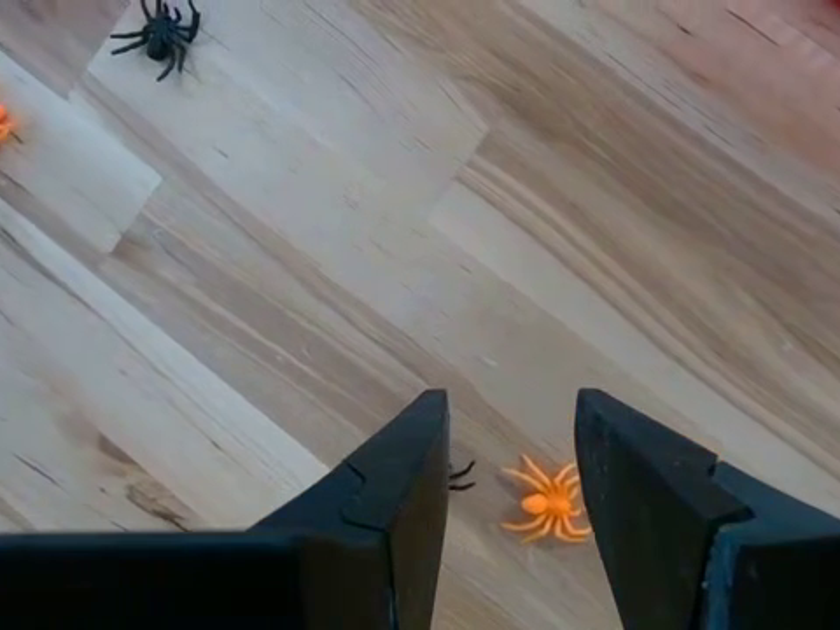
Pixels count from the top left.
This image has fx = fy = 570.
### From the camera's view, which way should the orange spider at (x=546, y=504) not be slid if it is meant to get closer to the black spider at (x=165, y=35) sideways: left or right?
Right.

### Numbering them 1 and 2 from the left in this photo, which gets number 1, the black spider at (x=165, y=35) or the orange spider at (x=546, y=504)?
The black spider.

